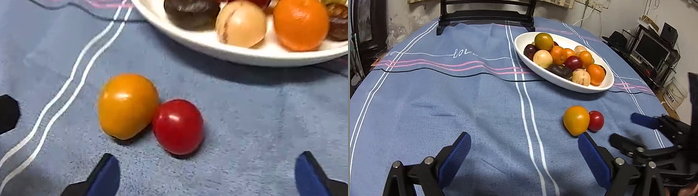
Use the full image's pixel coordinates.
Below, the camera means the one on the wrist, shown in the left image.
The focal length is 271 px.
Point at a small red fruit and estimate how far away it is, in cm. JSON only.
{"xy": [178, 126], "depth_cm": 14.6}
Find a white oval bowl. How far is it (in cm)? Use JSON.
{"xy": [142, 4], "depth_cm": 21.2}
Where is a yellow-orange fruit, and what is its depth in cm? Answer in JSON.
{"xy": [128, 106], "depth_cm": 15.0}
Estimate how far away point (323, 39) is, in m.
0.20
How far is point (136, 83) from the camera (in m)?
0.16
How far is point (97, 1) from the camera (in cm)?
27.1
